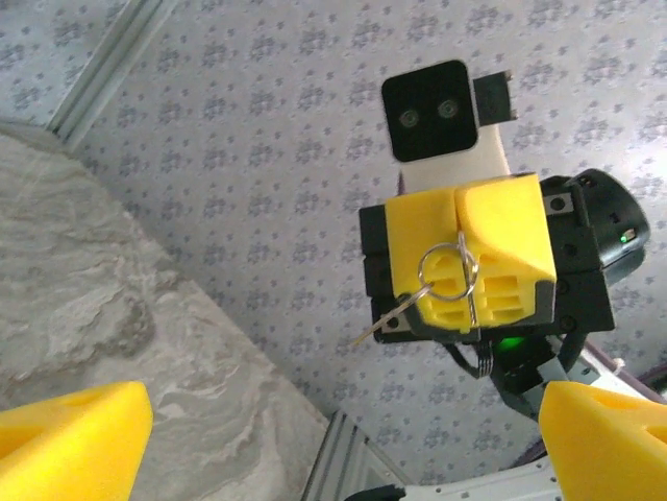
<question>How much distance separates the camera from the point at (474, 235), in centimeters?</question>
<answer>10.9</answer>
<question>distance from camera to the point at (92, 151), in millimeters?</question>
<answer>775</answer>
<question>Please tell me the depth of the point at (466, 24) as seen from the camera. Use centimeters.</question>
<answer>61.5</answer>
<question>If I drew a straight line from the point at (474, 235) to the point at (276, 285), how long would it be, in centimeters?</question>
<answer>65.9</answer>
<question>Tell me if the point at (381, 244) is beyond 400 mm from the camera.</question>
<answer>no</answer>
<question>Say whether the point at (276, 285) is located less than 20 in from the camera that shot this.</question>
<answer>no</answer>
